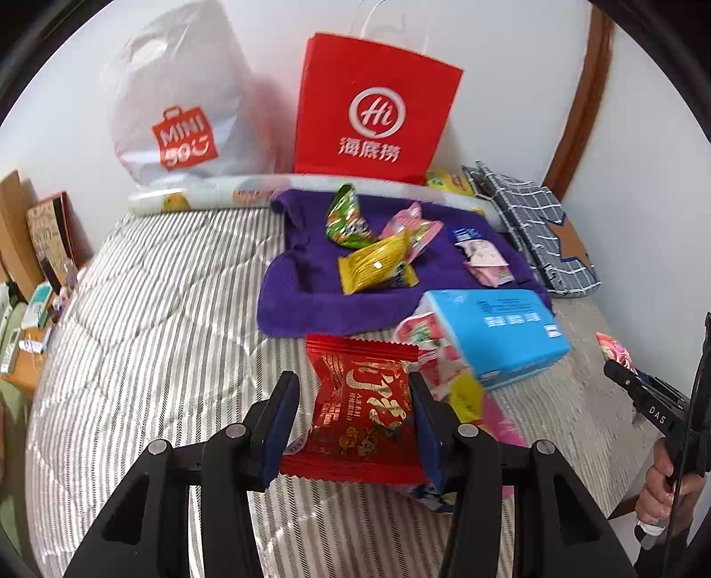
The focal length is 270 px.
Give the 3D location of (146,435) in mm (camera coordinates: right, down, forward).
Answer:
(-151, 93, 144)

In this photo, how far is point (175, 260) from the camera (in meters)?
0.267

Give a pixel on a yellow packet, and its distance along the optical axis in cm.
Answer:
(378, 267), 25.2 cm

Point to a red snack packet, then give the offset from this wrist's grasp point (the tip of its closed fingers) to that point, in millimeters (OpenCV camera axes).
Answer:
(360, 409), offset (4, 4, -29)

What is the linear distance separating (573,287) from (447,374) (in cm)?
39.6

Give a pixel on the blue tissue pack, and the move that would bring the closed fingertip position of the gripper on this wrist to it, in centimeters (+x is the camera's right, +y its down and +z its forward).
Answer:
[498, 329], offset (12.1, -1.8, 6.9)

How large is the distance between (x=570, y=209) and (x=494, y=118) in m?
0.341

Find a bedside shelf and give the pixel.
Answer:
[28, 365]

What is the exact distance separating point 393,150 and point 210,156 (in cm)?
27.8

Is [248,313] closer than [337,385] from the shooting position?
No

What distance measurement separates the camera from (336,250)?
12.37 inches

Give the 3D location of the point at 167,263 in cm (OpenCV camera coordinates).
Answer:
(-21.2, -5.3, 26.2)

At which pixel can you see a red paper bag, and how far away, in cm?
(373, 107), 32.1 cm

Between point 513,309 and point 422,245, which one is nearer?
point 513,309

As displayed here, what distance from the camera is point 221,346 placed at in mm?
212

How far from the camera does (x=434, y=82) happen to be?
0.286 m

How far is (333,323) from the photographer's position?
0.748ft

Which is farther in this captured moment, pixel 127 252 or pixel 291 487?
pixel 127 252

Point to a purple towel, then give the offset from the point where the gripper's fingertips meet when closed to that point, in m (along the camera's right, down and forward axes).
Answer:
(311, 285), offset (-0.039, -0.059, 0.140)

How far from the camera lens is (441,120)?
0.340 metres

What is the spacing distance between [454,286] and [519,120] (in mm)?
522

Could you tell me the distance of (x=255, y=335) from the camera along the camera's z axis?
0.743 feet

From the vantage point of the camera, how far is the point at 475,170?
0.496 m
